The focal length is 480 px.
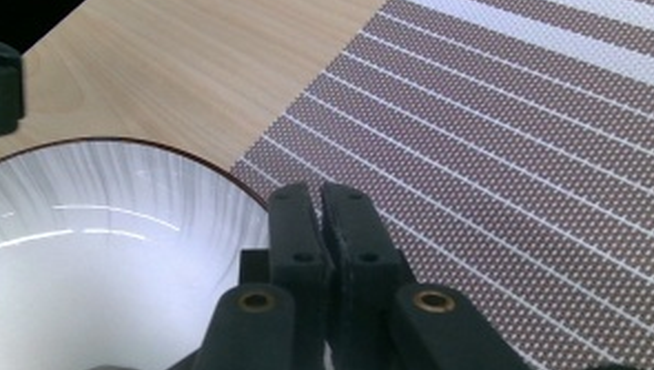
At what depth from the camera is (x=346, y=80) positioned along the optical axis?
0.203m

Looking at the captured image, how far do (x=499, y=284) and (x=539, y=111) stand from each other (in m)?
0.066

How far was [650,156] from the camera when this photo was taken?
6.45 inches

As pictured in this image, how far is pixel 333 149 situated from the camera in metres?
0.188

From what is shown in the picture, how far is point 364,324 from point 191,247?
0.304ft

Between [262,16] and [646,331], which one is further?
[262,16]

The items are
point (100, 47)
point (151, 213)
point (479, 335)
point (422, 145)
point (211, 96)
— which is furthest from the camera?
point (100, 47)

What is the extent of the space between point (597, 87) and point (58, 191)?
191 mm

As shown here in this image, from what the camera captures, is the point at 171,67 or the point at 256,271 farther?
the point at 171,67

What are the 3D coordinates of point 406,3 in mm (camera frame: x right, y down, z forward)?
(34, -80, 218)

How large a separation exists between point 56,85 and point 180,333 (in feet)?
0.548

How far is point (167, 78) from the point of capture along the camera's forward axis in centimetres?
22.6

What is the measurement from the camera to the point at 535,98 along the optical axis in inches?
7.16

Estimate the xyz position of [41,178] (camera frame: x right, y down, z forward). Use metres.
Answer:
(-0.098, -0.002, 0.155)

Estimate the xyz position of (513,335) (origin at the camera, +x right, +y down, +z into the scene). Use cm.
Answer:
(5.3, 4.3, 14.4)

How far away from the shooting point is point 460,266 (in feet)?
0.514

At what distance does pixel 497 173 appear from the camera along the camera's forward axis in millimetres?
170

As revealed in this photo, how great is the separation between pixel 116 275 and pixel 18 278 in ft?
0.125

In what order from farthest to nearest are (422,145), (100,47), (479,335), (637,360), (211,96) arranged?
(100,47), (211,96), (422,145), (637,360), (479,335)

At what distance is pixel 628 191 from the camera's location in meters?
0.159

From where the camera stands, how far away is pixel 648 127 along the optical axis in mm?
169

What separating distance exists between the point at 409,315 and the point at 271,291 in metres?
0.020

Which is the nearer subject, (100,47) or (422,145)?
(422,145)
